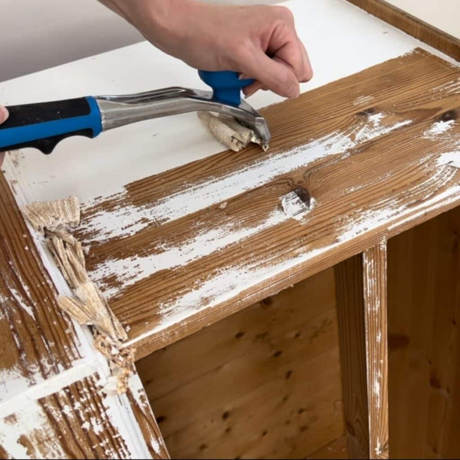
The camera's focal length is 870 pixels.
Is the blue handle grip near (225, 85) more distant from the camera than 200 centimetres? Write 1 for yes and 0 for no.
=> 0
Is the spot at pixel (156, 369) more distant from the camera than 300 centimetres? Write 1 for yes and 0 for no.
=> 0
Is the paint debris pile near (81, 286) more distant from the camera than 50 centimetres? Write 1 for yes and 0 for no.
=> 1
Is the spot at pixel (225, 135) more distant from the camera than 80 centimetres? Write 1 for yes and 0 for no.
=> 1
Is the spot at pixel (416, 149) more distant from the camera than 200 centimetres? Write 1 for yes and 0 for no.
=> 0
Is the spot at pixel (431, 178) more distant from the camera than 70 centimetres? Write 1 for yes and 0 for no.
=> 1
